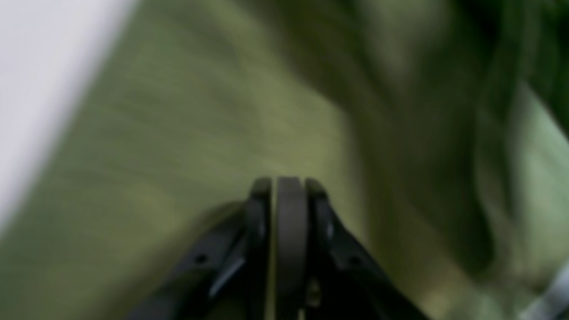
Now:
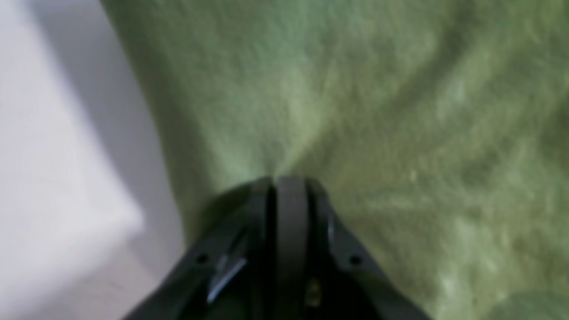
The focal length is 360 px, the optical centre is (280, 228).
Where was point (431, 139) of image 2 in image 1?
[124, 156]
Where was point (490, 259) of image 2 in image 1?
hidden
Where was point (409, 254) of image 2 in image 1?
[126, 265]
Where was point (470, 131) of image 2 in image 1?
[164, 135]
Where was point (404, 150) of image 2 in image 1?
[100, 175]
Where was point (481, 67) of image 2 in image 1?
[158, 70]
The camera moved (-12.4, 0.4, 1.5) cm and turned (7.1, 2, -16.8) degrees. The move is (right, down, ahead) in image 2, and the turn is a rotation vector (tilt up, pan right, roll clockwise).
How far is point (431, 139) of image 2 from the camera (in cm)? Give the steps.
Same point in image 1: (124, 156)
Lens distortion: small
Without the rotation = (124, 156) rotated by (-7.1, -2, 16.8) degrees = (134, 157)
Shift in x = 134 - 431 = -297 px
Pixels from centre = 134 - 280 = -146 px
Depth = (focal length × move right - pixels from centre × move ahead) / shift = (360 × (-12.4) - (-146) × 1.5) / (-297) = (-4464 - (-219)) / (-297) = -4245 / (-297) = 14.3 cm
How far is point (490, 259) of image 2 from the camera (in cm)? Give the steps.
Same point in image 1: hidden, so can't triangulate
Depth by eye ≈ 15.0 cm
